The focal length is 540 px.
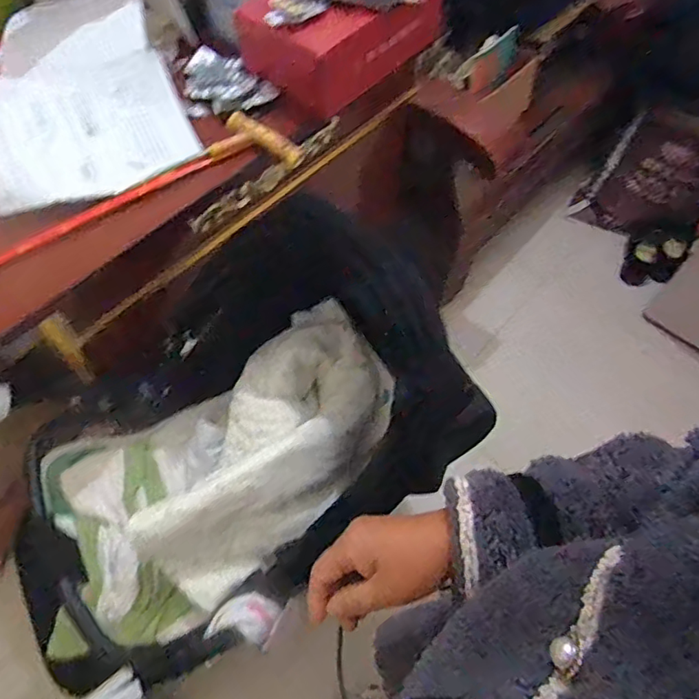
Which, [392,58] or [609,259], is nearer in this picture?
[392,58]

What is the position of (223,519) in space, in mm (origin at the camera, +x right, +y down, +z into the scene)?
(-171, 229, 733)

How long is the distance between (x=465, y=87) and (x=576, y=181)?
2.335ft

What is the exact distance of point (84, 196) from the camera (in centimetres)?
76.8

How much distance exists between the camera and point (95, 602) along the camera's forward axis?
0.781 metres

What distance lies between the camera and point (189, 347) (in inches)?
32.46

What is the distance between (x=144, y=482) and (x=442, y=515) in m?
0.630

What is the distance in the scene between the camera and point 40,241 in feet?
2.419

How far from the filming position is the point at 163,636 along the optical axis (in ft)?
2.489

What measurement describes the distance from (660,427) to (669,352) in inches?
13.03

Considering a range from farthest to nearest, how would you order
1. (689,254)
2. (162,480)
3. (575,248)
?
(575,248) > (689,254) > (162,480)

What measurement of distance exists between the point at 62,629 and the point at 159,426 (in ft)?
1.043

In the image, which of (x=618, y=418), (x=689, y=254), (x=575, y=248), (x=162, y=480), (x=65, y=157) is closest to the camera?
(x=65, y=157)

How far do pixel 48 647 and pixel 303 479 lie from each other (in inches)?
17.73

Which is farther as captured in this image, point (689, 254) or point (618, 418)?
point (618, 418)

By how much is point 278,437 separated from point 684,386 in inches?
54.39

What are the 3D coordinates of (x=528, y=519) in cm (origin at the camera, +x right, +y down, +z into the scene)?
(12.0, 11.4, 36.5)

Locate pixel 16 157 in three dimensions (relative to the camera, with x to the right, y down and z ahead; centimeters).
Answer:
(-45.7, -26.3, 74.4)

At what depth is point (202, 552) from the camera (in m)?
0.745

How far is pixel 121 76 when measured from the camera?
82.1cm

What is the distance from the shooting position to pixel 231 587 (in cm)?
74.6

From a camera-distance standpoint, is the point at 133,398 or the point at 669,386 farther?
the point at 669,386

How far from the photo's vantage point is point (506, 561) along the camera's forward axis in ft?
1.143
